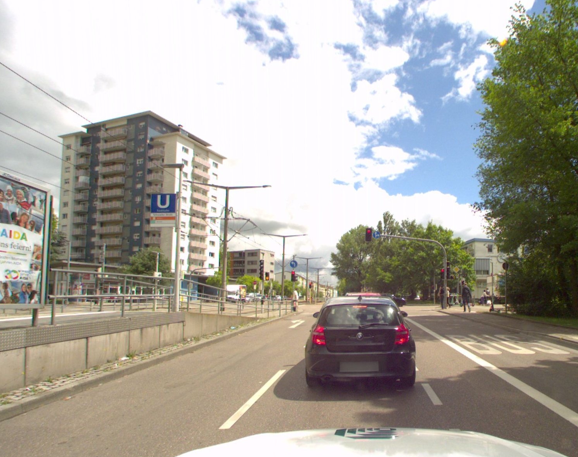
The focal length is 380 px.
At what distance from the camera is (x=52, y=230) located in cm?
699

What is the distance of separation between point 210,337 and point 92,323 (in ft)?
15.5

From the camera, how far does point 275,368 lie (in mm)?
7209

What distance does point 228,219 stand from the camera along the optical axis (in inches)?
1219

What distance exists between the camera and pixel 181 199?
11.3 metres

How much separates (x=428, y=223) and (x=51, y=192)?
68123 mm

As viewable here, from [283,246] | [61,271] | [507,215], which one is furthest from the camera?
[283,246]

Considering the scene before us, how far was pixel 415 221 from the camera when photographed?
68942mm

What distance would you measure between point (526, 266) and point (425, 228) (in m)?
51.6

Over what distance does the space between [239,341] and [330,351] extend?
682 cm

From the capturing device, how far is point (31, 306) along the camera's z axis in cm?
634

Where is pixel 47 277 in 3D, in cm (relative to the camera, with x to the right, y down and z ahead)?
(-369, 82, 674)

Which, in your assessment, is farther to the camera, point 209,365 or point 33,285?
point 209,365

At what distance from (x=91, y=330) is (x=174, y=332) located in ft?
10.1

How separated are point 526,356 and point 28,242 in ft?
30.6

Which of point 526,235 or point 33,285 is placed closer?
point 33,285

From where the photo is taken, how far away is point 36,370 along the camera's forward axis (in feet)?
20.3

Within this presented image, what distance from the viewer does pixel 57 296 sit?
692cm

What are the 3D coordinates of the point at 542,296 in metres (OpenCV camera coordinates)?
(13.41, 3.41, 17.55)

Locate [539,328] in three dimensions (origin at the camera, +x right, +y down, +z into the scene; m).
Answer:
(8.71, 3.35, 11.42)

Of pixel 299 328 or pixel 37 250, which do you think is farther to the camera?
pixel 299 328

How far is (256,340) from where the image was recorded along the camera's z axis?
11672 millimetres

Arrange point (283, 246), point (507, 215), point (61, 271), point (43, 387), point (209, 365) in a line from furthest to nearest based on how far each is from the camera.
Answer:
point (283, 246) > point (507, 215) > point (209, 365) > point (61, 271) > point (43, 387)
